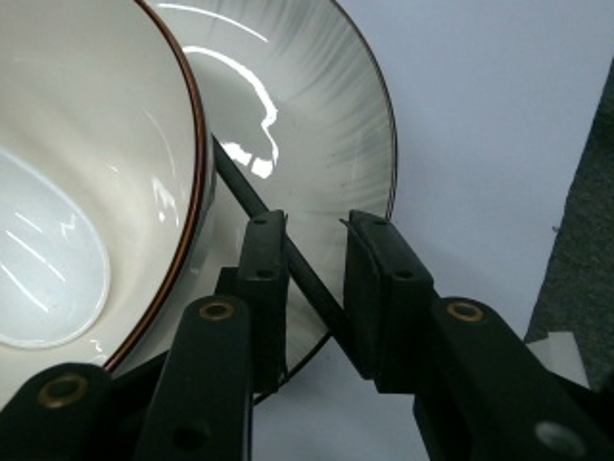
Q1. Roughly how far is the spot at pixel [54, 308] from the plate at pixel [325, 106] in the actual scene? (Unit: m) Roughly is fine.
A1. 0.11 metres

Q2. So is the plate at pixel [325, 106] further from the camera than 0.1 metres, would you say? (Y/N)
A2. Y

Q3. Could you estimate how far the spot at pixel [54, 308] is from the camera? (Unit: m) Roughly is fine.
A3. 0.12 metres

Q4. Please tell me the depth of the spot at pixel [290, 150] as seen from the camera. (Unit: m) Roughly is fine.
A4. 0.15 metres

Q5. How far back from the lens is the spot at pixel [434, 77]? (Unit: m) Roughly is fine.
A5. 0.17 metres

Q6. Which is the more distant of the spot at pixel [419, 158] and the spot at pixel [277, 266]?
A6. the spot at pixel [419, 158]

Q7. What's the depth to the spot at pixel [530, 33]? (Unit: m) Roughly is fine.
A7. 0.18 metres

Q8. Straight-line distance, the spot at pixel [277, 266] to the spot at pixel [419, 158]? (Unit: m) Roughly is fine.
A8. 0.10 metres

